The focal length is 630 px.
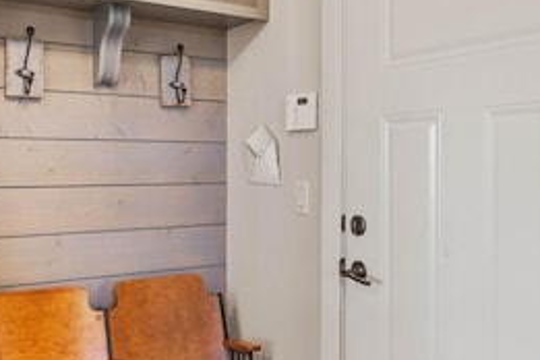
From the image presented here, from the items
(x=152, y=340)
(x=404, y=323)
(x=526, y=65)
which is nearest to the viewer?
(x=526, y=65)

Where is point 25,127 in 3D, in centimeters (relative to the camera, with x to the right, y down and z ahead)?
(-84, -18, 216)

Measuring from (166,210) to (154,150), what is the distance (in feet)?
0.78

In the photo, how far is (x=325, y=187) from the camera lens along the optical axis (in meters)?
2.06

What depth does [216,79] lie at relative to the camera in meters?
2.57

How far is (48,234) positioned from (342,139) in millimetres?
1078

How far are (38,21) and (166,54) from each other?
1.58 feet

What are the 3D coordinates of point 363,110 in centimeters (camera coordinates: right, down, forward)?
(29, -21, 194)

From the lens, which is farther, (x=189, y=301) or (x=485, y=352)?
(x=189, y=301)

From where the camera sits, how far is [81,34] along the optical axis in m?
2.26

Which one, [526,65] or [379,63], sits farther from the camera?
[379,63]

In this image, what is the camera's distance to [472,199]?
5.26 ft

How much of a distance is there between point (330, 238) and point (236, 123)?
718 millimetres

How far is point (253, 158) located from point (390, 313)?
0.85 metres

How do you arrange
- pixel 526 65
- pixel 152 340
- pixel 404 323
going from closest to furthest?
pixel 526 65
pixel 404 323
pixel 152 340

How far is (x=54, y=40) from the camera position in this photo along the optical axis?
7.24 ft

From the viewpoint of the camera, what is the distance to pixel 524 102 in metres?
1.47

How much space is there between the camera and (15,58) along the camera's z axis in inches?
83.6

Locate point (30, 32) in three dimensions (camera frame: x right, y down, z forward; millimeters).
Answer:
(-821, -506, 2153)

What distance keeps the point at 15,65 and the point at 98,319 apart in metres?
0.91

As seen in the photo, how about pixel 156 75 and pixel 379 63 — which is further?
pixel 156 75

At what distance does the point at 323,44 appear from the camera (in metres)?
2.06

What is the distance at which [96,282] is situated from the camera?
2.30m
